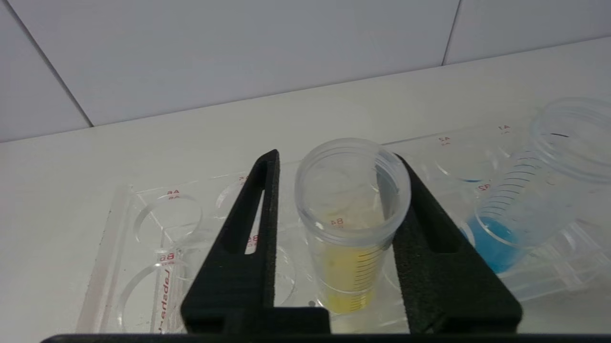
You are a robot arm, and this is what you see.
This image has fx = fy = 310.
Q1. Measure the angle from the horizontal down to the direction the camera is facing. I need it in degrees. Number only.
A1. 47

